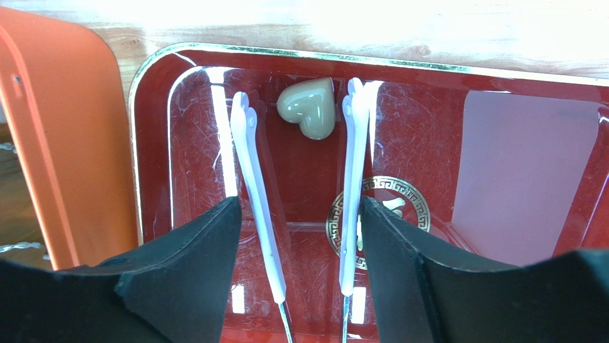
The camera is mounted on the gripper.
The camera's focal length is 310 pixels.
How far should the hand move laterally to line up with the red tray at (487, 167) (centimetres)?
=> Right 9.6 centimetres
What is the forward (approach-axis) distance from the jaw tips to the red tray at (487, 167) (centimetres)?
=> 1.8 centimetres
